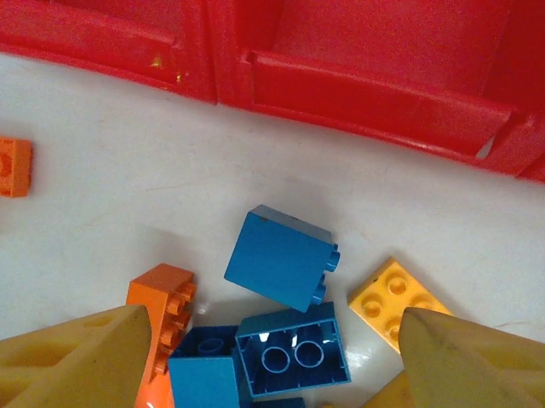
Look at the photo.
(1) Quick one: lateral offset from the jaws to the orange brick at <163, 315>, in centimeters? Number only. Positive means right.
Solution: -5.1
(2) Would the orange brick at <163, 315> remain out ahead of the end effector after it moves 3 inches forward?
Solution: No.
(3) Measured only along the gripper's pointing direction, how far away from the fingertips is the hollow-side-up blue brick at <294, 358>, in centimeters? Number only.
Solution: 4.2
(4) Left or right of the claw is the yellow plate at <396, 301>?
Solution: right
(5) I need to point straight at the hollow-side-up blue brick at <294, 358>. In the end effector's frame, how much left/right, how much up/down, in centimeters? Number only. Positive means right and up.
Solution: [1.0, -6.7]
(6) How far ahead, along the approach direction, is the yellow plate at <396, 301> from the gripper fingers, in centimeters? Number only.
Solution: 5.1
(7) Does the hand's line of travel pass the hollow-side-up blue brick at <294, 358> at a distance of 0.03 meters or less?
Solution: No.
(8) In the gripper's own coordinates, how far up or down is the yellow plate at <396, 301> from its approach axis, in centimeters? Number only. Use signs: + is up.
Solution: -3.9
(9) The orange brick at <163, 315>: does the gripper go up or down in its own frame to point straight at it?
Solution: down
